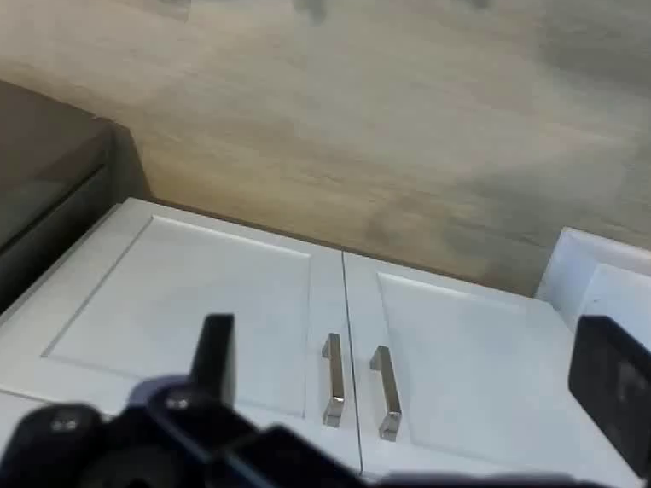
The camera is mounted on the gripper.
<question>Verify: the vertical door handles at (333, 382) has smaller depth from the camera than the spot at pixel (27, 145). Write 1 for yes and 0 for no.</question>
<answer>1</answer>
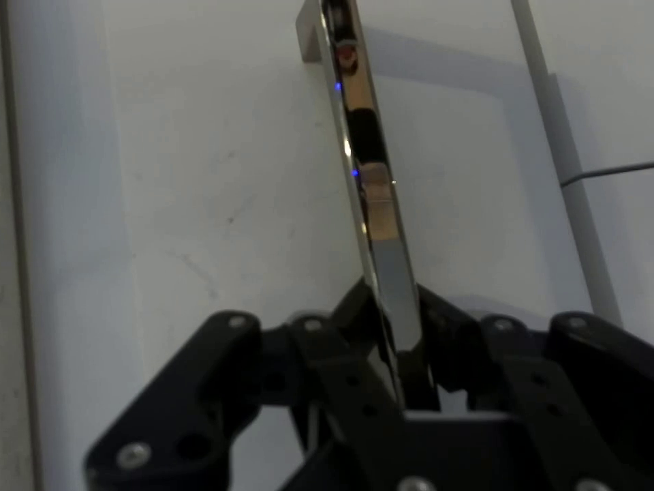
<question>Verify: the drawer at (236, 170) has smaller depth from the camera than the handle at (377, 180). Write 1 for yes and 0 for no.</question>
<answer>0</answer>
